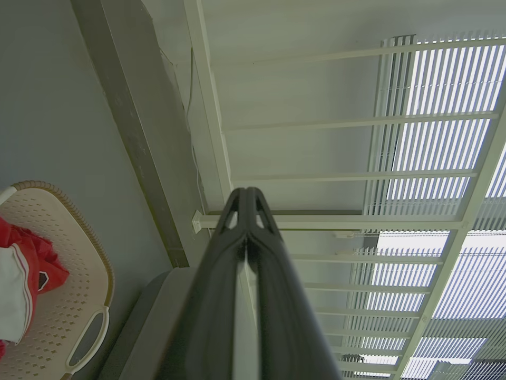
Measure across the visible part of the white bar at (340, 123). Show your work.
Physical size ≈ 78.1 cm
Edges: (224, 130), (497, 114)
Size in the image = √((497 − 224)² + (130 − 114)²) = 273 px
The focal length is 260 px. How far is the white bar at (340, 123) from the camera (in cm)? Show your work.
Distance = focal length × physical size ÷ size in the image = 260 × 78.1 ÷ 273 = 74.4 cm
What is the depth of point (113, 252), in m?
0.692
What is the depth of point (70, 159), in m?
0.563
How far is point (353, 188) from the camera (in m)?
1.008
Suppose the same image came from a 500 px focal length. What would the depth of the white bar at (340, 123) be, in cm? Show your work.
Distance = focal length × physical size ÷ size in the image = 500 × 78.1 ÷ 273 = 143.0 cm
